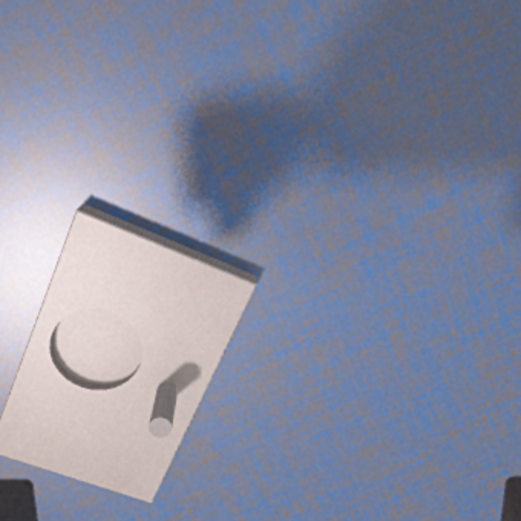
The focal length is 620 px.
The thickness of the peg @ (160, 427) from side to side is 0.8 cm.
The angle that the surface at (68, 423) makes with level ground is 0 deg.
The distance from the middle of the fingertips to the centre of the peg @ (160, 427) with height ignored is 4.3 cm.
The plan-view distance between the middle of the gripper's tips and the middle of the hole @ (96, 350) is 5.7 cm.
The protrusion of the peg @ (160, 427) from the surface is 2.5 cm.
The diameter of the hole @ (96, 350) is 3.2 cm.
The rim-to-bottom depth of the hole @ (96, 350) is 0.4 cm.
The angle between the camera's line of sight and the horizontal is 72 deg.
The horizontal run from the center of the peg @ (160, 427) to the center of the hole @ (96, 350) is 2.9 cm.
